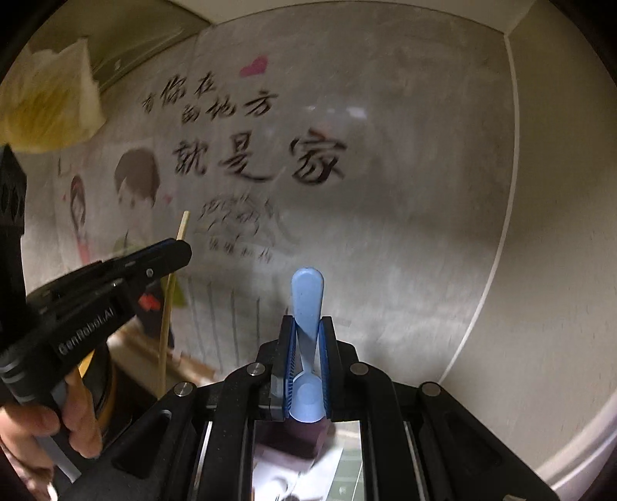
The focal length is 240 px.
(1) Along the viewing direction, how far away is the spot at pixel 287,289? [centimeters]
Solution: 27.2 cm.
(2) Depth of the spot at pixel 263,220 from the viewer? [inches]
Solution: 10.0 in.
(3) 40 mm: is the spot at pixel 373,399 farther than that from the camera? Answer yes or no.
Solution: Yes.
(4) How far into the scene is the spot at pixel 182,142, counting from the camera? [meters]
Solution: 0.252 m.
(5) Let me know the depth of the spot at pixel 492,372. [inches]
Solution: 5.7 in.
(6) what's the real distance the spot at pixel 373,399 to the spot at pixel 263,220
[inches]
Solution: 8.7 in.
